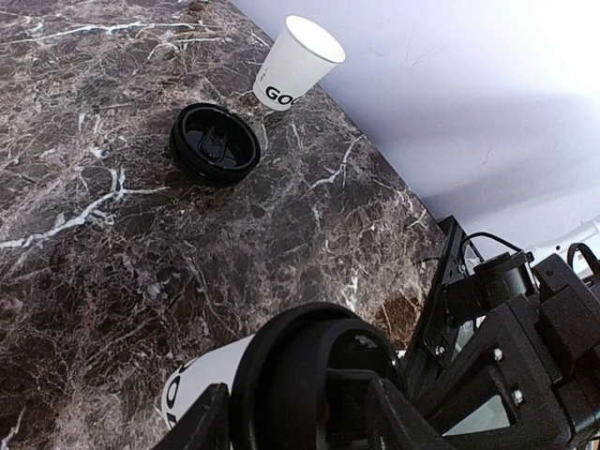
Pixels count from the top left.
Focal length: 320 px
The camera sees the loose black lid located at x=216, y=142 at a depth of thirty-one centimetres.
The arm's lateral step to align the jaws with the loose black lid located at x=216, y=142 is eight centimetres left.
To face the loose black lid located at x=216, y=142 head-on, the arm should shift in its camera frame up.
